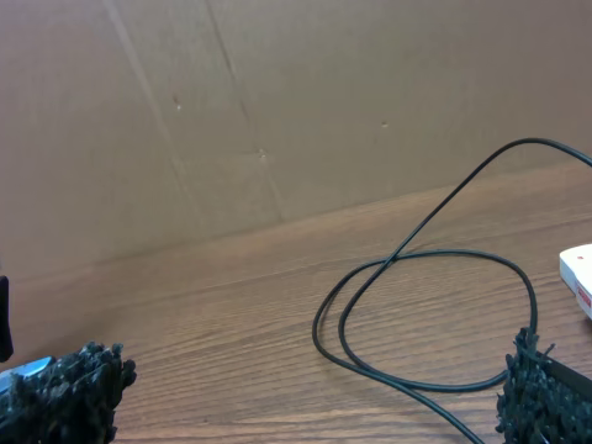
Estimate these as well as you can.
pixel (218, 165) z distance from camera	0.652 meters
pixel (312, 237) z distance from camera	0.590 meters
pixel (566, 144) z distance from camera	0.548 meters
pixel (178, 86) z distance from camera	0.607 meters
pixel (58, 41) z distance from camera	0.603 meters
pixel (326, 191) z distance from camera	0.640 meters
